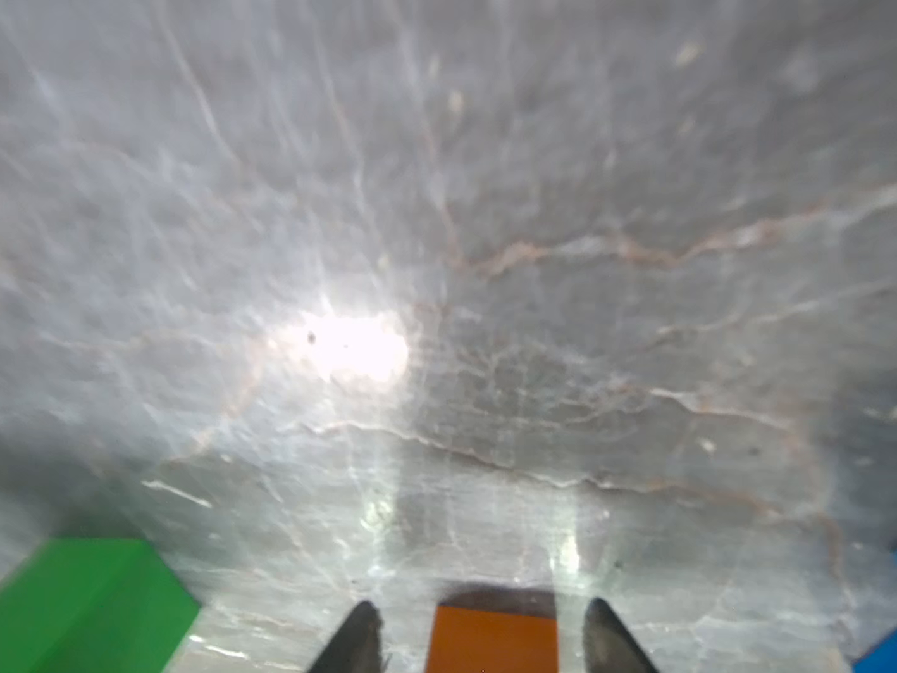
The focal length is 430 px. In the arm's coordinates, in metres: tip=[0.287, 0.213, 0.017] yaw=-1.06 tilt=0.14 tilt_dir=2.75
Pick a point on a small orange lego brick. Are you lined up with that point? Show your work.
Small orange lego brick: pixel (491, 656)
Where the gripper would land: (489, 579)
Offset right in the image ≈ 0.001 m
Offset up in the image ≈ -0.012 m
Image right, in the arm's axes = (cos(yaw), sin(yaw)) = (cos(-1.06), sin(-1.06)) = (0.489, -0.872)
Image up, in the arm's axes = (-sin(yaw), cos(yaw)) = (0.872, 0.489)
Move = offset right * image right + offset up * image up = 0.001 * (0.489, -0.872) + (-0.012) * (0.872, 0.489) = (-0.010, -0.007) m
Goal = tip + move = (0.287, 0.213) + (-0.010, -0.007) = (0.277, 0.206) m
Length of the move = sqrt((-0.010)^2 + (-0.007)^2) = 0.012 m
Lined up (within 0.02 m)? 0.012 < 0.02, so yes
